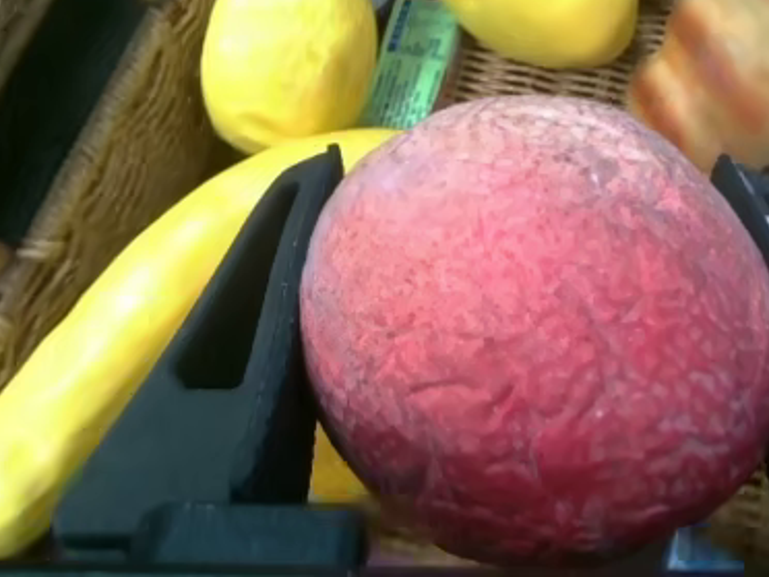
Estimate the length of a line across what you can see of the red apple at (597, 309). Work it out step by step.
Physical size ≈ 6.4 cm
Endpoints: (316, 400), (761, 257)
Apparent size = √((761 − 316)² + (400 − 257)²) = 467 px
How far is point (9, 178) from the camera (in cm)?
27.6
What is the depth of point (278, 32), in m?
0.213
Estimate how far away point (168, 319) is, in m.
0.190
